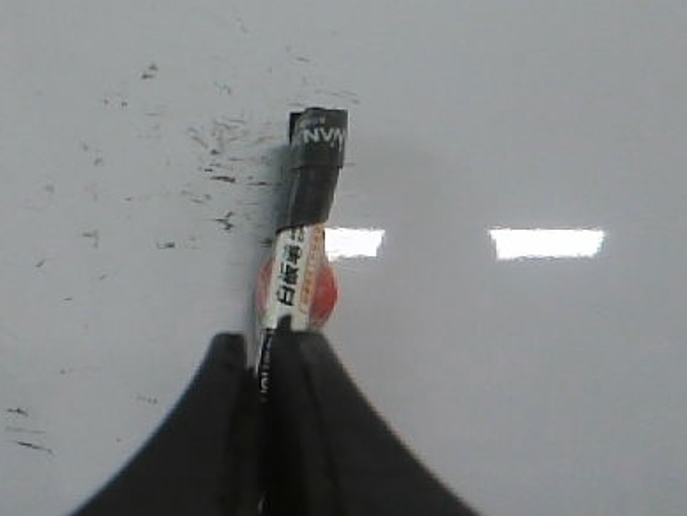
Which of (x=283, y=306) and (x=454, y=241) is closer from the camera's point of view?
(x=283, y=306)

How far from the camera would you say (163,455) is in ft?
0.287

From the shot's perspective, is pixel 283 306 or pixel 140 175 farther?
pixel 140 175

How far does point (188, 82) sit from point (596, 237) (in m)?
0.169

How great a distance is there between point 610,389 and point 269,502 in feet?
0.847

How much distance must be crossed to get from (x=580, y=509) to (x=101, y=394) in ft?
0.605

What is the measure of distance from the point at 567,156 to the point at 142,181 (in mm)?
165

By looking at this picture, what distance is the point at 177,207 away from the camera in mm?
324

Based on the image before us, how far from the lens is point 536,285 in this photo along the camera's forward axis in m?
0.343

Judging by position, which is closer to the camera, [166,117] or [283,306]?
[283,306]

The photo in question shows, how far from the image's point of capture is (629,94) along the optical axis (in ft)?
1.136

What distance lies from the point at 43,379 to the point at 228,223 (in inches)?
3.51

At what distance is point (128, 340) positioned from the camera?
321 millimetres

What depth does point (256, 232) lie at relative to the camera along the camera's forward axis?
327mm

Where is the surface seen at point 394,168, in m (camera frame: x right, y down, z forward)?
(0.020, -0.034, 0.335)

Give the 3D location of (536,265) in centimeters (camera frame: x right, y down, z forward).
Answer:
(7.4, 0.3, 34.3)

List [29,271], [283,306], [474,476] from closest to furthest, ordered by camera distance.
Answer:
1. [283,306]
2. [29,271]
3. [474,476]

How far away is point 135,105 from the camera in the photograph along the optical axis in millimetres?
324

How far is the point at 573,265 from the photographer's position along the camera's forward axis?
13.56 inches

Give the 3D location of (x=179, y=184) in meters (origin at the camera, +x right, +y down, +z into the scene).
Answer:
(-0.062, -0.028, 0.324)

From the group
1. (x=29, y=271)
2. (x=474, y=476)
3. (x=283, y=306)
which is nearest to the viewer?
(x=283, y=306)

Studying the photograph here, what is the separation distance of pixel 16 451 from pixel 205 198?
0.378 feet

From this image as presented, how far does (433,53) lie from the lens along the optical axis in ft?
1.106
